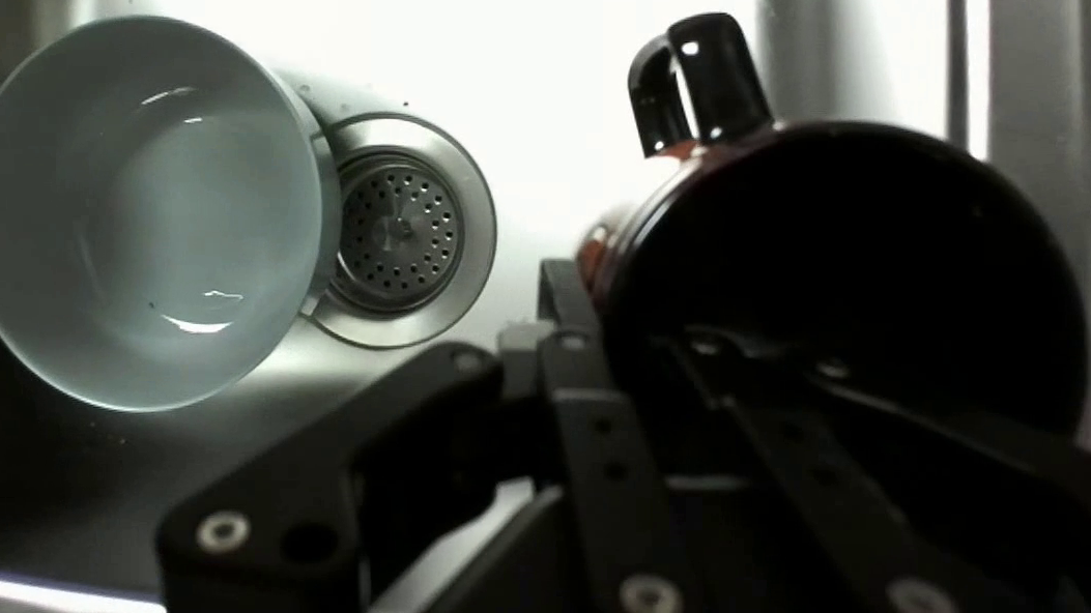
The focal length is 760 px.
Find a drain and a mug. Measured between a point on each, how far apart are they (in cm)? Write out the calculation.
Drain: pixel (402, 228), depth ≈ 38.8 cm
Mug: pixel (909, 249), depth ≈ 15.7 cm
Gap in the image plane ≈ 11.7 cm
Depth gap = 38.8 − 15.7 = 23.1 cm
Straight-line distance = √(gap in the image plane² + depth gap²) = √(11.7² + 23.1²) = 25.9 cm
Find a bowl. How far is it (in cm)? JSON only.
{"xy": [149, 212], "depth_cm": 41.3}
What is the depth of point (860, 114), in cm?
29.2
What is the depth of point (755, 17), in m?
0.331
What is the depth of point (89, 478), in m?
0.368
